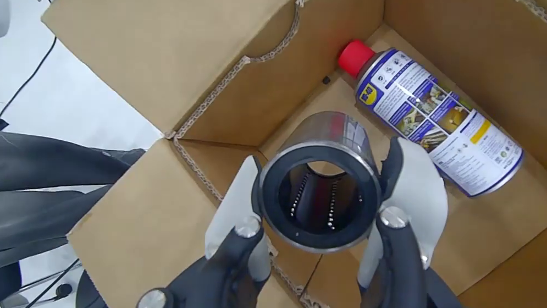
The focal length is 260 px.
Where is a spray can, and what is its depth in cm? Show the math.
Pixel: (467, 148)
Edges: (345, 48), (507, 181)
Size in the image = √((507 − 345)² + (181 − 48)²) = 210 px
Physical size ≈ 19.9 cm
Distance = focal length × physical size ÷ size in the image = 260 × 19.9 ÷ 210 = 24.6 cm
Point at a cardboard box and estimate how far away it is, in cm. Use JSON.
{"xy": [215, 3], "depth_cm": 17.1}
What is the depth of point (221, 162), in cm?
22.9
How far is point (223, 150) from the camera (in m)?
0.249
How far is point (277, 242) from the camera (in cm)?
20.0
